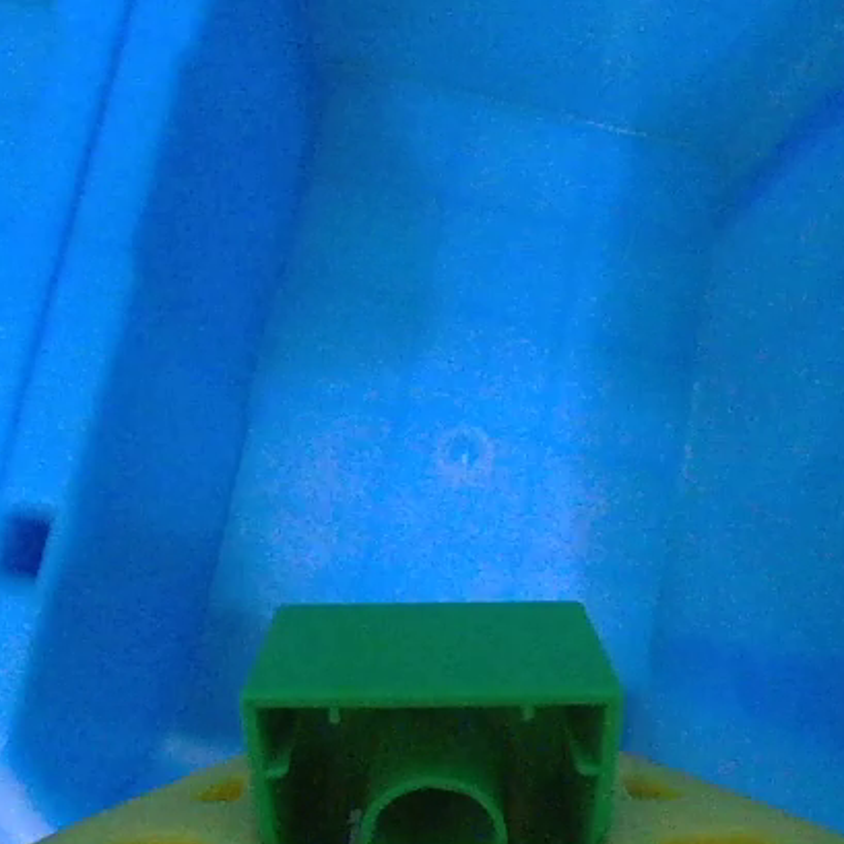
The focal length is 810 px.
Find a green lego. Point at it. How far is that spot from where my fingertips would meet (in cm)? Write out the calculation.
Where the fingertips would meet: at (436, 795), depth ≈ 9.3 cm
Green lego: at (432, 743), depth ≈ 7.2 cm
Forward = object depth − fingertip depth = 7.2 − 9.3 = -2.1 cm
Right of the fingertips ≈ -0.1 cm
Down from the fingertips ≈ -1.2 cm
Distance = √(forward² + right² + down²) = √((-2.1)² + (-0.1)² + (-1.2)²) = 2.4 cm
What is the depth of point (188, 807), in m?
0.08
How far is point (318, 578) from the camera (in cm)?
22.8
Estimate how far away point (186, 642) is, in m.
0.21
